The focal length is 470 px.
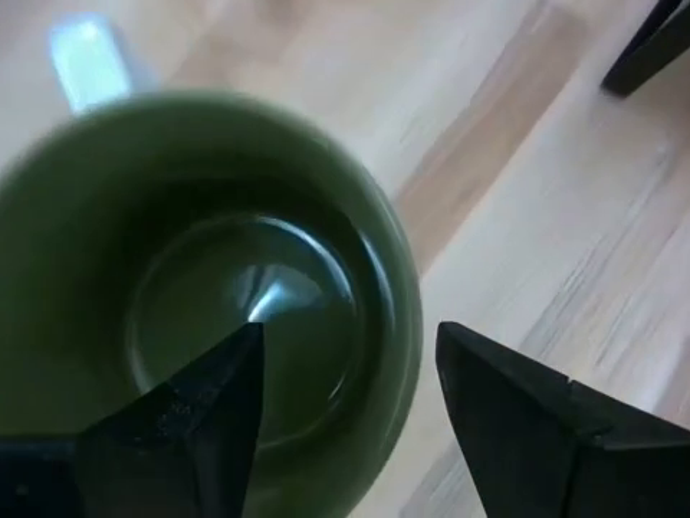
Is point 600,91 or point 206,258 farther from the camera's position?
point 600,91

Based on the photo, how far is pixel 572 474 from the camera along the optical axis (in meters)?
0.06

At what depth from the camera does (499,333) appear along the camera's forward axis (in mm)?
176

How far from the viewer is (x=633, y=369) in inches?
6.92

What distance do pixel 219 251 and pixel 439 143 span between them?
102 millimetres

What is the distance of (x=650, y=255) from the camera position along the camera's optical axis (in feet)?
0.61

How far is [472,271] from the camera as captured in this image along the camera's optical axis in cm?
18.2

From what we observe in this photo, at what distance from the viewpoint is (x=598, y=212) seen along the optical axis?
190 mm

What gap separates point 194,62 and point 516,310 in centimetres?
16.7

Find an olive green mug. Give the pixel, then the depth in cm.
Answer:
(176, 288), 14.6 cm

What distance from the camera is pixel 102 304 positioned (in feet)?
0.43

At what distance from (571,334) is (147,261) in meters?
0.15

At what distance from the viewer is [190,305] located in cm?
14.6

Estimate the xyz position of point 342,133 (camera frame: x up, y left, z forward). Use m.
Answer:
(0.052, 0.001, 0.193)

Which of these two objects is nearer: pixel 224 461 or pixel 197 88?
pixel 224 461

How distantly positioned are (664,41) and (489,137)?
0.06 m

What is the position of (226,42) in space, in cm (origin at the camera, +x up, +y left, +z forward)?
(9.5, 5.2, 20.1)

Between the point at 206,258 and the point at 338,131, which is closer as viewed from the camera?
the point at 206,258
